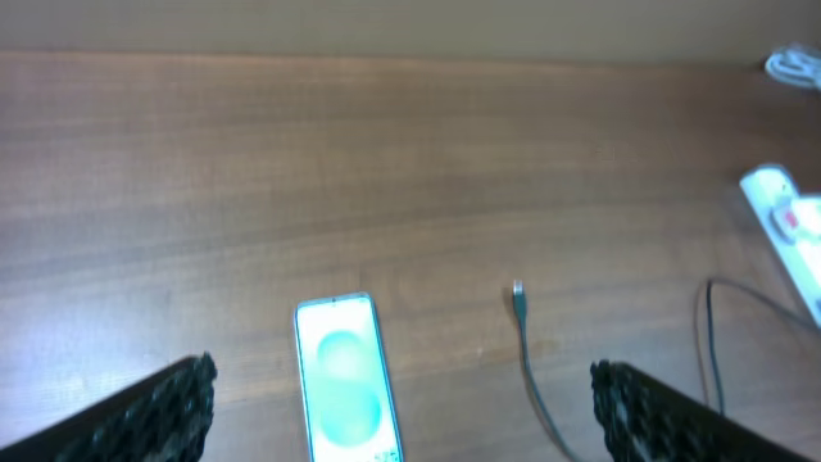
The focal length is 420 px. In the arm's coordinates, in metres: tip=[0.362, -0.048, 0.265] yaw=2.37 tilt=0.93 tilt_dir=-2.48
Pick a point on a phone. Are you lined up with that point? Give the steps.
Phone: pixel (352, 427)
Where the gripper would land, going straight down: (347, 419)
Gap right in the image ≈ 0.004 m
Gap up in the image ≈ -0.007 m
Image right, in the arm's axes = (cos(yaw), sin(yaw)) = (cos(2.37), sin(2.37)) = (-0.717, 0.697)
Image up, in the arm's axes = (-sin(yaw), cos(yaw)) = (-0.697, -0.717)
Move = gap right · image right + gap up · image up = 0.004 · (-0.717, 0.697) + (-0.007) · (-0.697, -0.717) = (0.002, 0.008) m
Goal = tip + move = (0.362, -0.048) + (0.002, 0.008) = (0.364, -0.040) m
Distance to move = √(0.002² + 0.008²) = 0.008 m
Lined up (within 0.02 m)? 0.008 < 0.02, so yes
